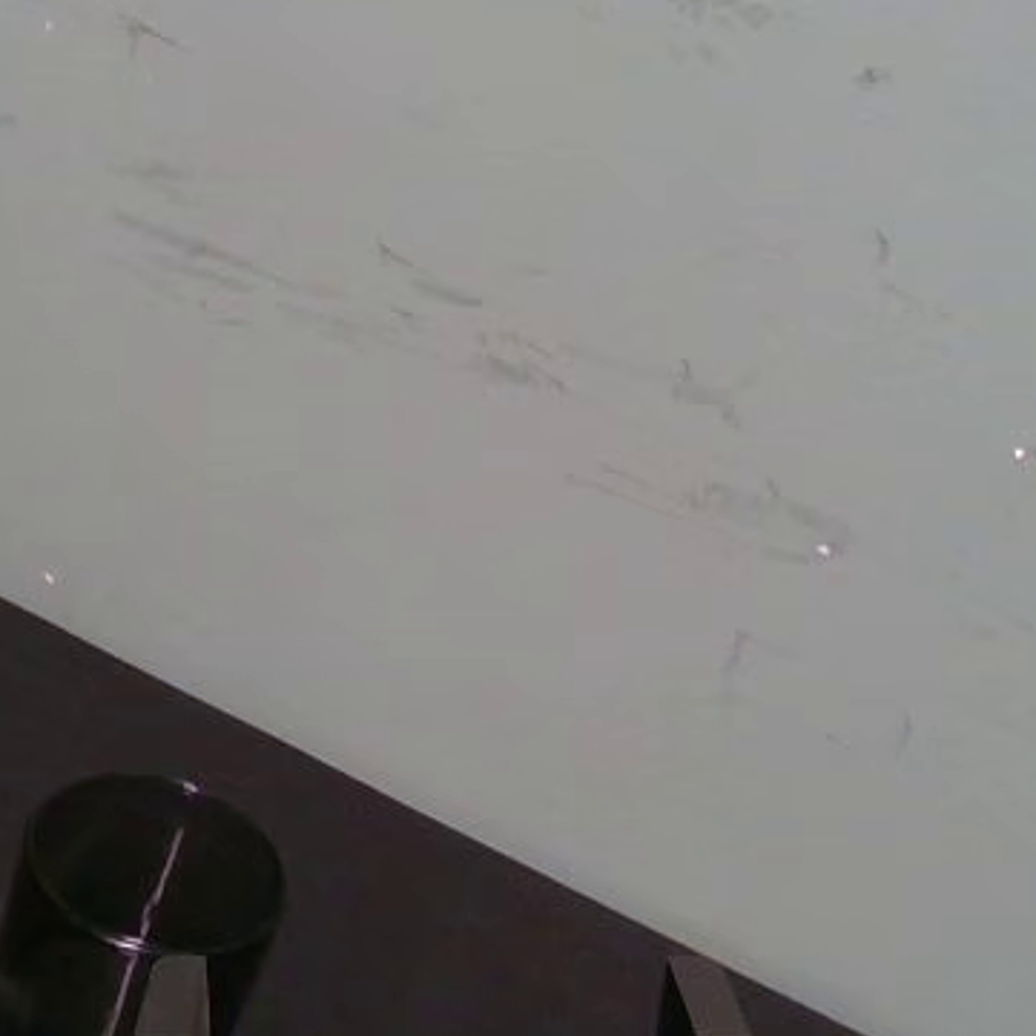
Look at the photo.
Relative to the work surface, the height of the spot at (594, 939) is 0.0 inches.
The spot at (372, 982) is 0.0 inches above the work surface.
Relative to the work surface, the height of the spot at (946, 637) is 5.7 inches.
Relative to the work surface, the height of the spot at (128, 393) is 4.0 inches.
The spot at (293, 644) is 1.4 inches above the work surface.
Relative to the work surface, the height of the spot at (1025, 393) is 8.8 inches.
